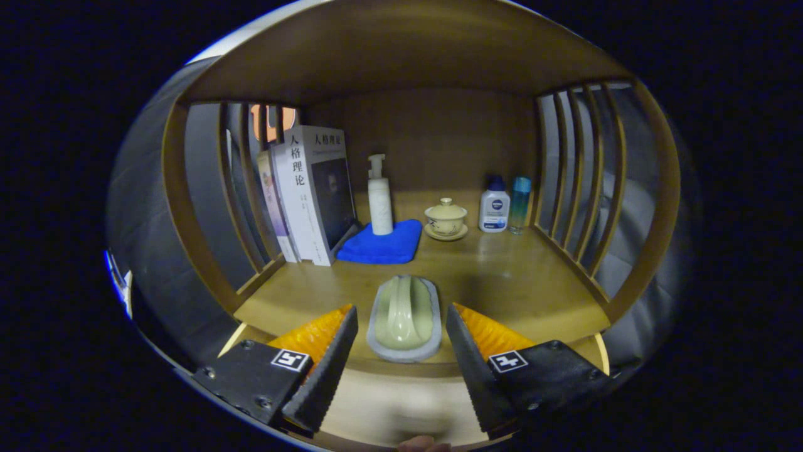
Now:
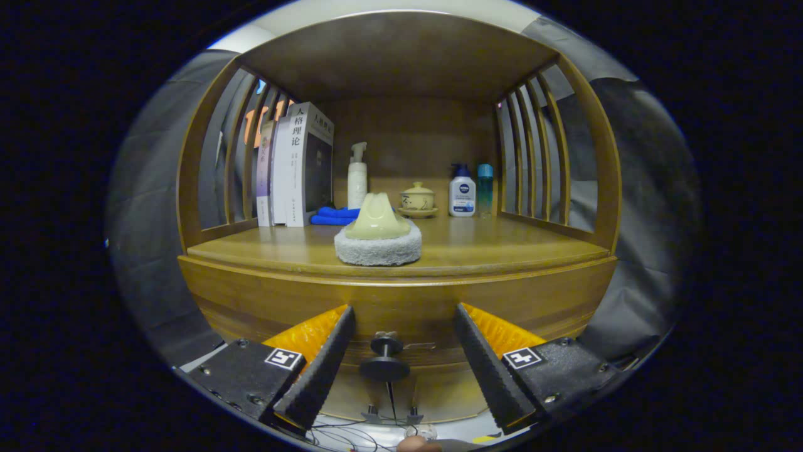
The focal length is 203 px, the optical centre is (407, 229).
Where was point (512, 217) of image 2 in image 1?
[544, 238]
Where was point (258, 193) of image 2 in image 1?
[276, 232]
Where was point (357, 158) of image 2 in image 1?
[376, 172]
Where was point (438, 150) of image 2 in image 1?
[470, 157]
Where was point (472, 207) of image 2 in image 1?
[503, 223]
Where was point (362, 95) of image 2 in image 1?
[370, 91]
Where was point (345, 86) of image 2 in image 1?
[345, 85]
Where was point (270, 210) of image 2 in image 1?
[294, 249]
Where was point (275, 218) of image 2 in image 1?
[300, 256]
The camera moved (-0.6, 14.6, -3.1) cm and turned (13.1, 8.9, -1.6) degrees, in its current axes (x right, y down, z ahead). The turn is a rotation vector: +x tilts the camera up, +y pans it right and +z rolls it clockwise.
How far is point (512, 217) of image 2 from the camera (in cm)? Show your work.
Same point in image 1: (544, 238)
Lens distortion: too large to triangulate
Depth ≈ 40.5 cm
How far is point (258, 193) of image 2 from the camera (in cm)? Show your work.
Same point in image 1: (276, 232)
Lens distortion: too large to triangulate
Depth ≈ 30.0 cm
